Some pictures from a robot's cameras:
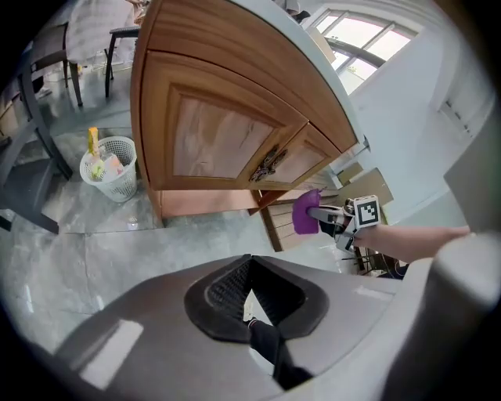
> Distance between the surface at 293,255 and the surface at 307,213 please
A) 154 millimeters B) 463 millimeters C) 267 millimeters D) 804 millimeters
D
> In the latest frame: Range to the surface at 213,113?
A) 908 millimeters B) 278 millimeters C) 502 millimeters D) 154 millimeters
D
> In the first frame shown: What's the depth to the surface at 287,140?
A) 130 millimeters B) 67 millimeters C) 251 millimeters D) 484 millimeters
C
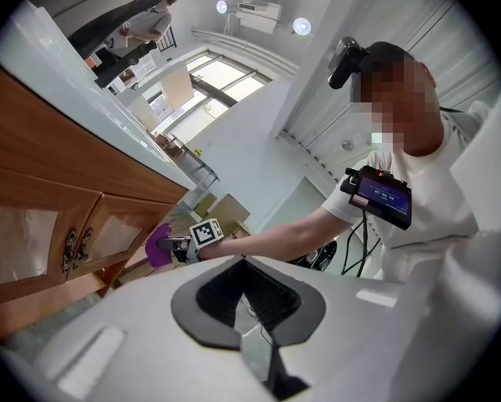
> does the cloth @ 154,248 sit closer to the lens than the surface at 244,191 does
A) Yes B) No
A
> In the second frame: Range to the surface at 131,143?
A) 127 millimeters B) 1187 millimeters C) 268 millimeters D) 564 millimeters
A
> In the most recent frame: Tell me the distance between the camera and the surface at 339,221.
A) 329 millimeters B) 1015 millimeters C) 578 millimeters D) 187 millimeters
A
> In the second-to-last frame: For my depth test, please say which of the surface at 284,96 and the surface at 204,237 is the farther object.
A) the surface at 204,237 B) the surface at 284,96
A
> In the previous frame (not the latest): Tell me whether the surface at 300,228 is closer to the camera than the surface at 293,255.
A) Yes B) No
A
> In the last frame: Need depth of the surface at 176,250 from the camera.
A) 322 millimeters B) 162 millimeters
A
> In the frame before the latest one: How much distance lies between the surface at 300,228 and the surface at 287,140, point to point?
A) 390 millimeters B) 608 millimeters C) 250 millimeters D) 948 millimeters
C
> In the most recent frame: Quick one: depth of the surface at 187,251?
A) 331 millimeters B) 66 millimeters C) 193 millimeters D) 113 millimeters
A
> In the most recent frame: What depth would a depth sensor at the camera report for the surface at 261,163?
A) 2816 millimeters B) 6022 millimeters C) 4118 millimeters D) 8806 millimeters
A
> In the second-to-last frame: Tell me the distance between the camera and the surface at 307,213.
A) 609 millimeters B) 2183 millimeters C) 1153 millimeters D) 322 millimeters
D
